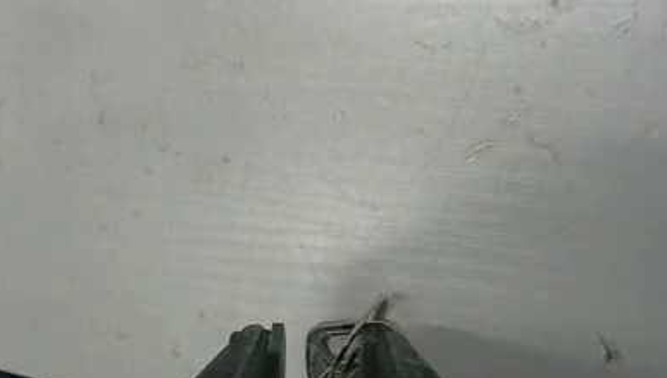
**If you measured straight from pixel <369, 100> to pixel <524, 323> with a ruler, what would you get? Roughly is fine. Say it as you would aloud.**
six centimetres

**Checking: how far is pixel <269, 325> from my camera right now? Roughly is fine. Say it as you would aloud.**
eighteen centimetres

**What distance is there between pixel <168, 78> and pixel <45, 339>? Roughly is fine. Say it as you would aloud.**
eight centimetres

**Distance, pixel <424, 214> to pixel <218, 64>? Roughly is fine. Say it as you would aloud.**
six centimetres

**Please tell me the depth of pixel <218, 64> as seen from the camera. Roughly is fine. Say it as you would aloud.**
seventeen centimetres

